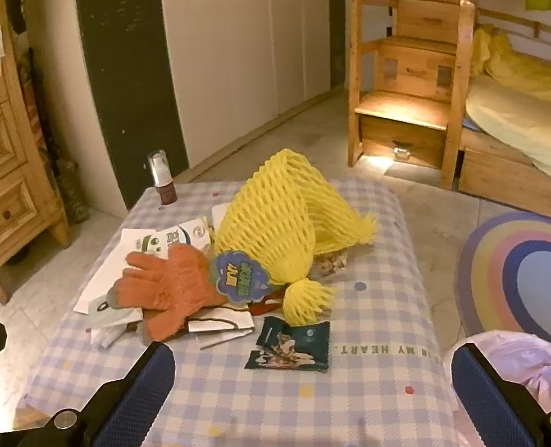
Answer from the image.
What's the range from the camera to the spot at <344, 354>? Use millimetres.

315 mm

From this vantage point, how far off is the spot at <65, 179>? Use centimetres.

132.8 cm

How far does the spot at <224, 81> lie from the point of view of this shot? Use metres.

1.570 m

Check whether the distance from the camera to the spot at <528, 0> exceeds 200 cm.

Nope

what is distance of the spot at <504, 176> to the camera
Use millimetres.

1146 mm

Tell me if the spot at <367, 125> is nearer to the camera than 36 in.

Nope

